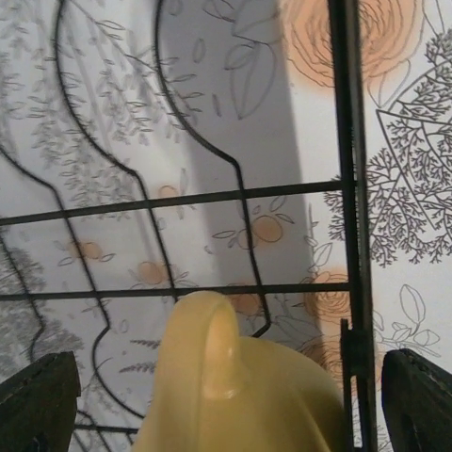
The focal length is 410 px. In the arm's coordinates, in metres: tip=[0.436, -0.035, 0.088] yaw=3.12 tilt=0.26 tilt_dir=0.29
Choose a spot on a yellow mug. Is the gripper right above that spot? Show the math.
Yellow mug: pixel (243, 377)
Going straight down, the gripper lands at: (276, 217)
Error right in the picture: about -0.001 m
Error up in the picture: about -0.027 m
Picture right, in the arm's axes = (cos(yaw), sin(yaw)) = (cos(3.12), sin(3.12)) = (-1.000, 0.022)
Picture up, in the arm's axes = (-sin(yaw), cos(yaw)) = (-0.022, -1.000)
Move = error right * picture right + error up * picture up = -0.001 * (-1.000, 0.022) + (-0.027) * (-0.022, -1.000) = (0.002, 0.027) m
Target = tip + move = (0.436, -0.035) + (0.002, 0.027) = (0.438, -0.008) m
Distance to move = sqrt(0.002^2 + 0.027^2) = 0.027 m
Lined up (within 0.02 m)? 0.027 >= 0.02, so no
